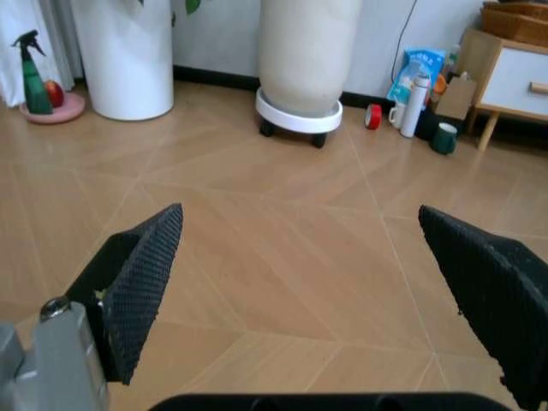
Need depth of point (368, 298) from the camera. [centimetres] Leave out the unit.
69.1
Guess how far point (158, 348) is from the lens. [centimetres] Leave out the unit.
54.4
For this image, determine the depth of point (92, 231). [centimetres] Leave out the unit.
72.8
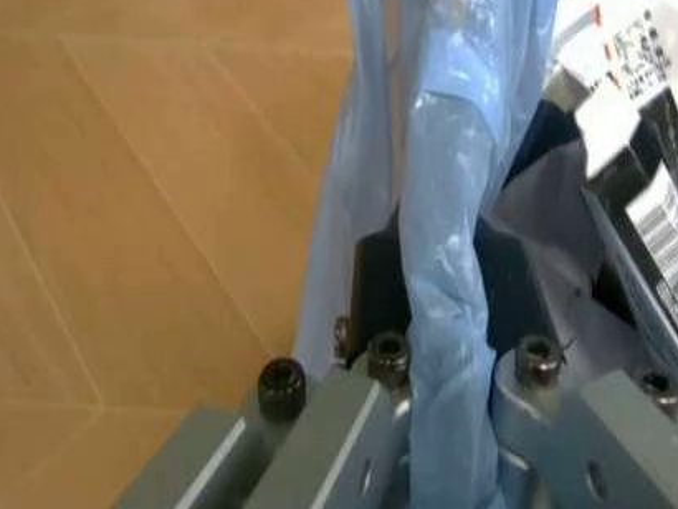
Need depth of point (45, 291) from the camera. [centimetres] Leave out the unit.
59.5
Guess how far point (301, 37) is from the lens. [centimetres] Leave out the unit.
75.7
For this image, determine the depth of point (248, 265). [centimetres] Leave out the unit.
59.6
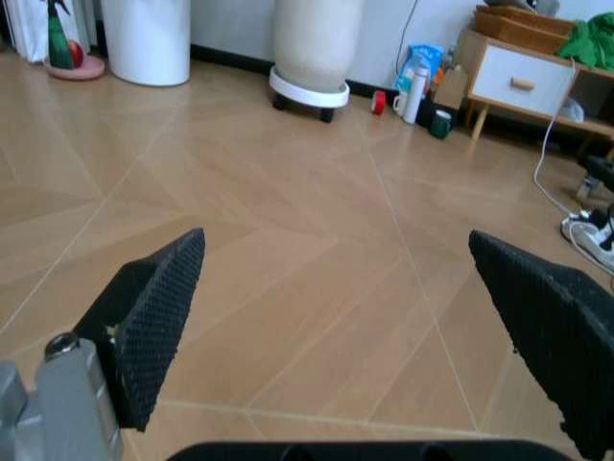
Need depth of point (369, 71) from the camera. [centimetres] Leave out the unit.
188.5
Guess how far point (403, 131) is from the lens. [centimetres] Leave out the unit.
162.0
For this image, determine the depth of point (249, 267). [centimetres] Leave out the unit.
72.6
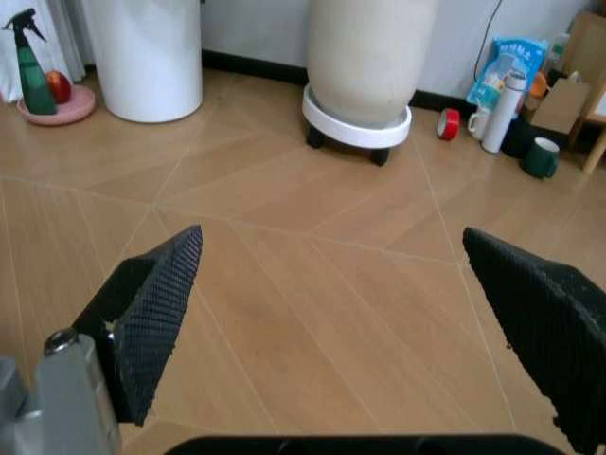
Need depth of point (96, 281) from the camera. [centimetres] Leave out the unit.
63.6
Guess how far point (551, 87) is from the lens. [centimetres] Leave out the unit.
120.6
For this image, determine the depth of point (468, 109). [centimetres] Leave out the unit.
143.7
